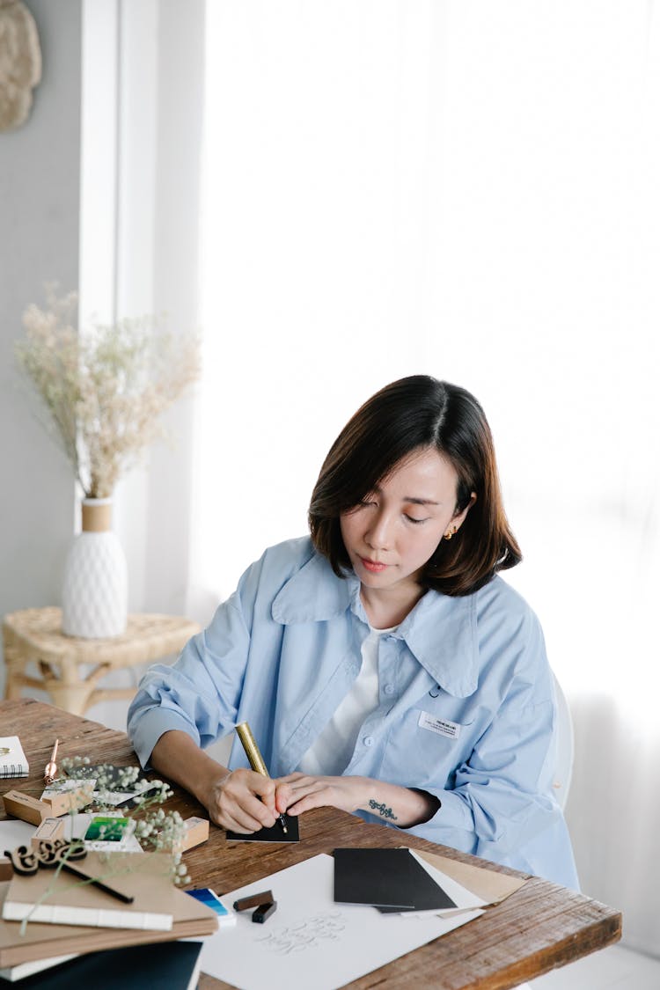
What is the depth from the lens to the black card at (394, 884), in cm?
120.9
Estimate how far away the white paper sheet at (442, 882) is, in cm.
118.6
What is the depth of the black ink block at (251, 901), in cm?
114.0
